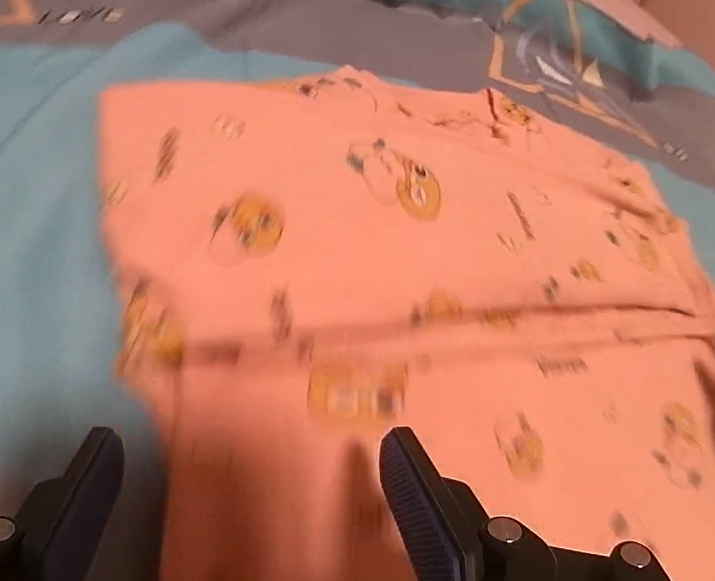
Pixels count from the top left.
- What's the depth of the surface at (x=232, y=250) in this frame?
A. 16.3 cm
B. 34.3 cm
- A
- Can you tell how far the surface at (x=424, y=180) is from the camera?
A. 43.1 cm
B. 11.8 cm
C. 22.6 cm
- C
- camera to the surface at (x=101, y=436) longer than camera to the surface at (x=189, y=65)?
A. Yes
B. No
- B
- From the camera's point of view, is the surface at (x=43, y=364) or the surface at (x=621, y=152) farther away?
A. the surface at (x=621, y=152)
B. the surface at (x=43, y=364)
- A
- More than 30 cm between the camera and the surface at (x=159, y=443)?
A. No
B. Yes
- A
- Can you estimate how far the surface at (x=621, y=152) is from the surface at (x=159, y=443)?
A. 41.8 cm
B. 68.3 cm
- A
